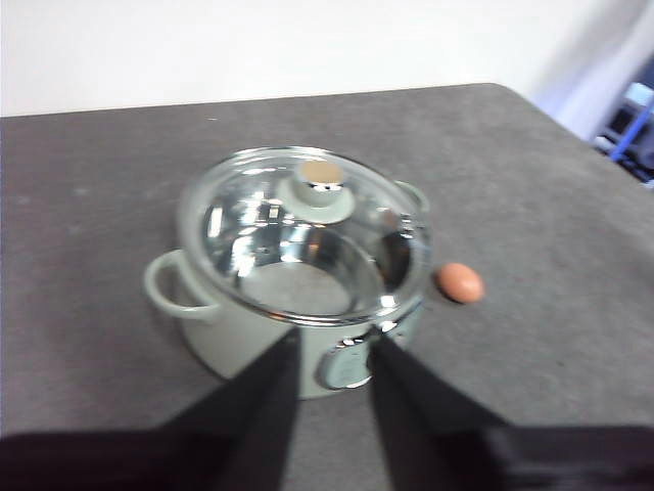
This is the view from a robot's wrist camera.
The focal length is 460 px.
How far is the spot at pixel (56, 246) to the spot at pixel (295, 135) in millimetres? Leave out the unit. Answer: 406
What's the z-distance of the spot at pixel (270, 340) from the camera in millimetres? Leave out the unit. Answer: 366
camera to the spot at pixel (461, 62) distance pls
Report lengths in millimetres. Leave out the unit. Answer: 1039
Find the depth of the spot at pixel (56, 246). Report lengths in millimetres. Leave out the unit. Answer: 528
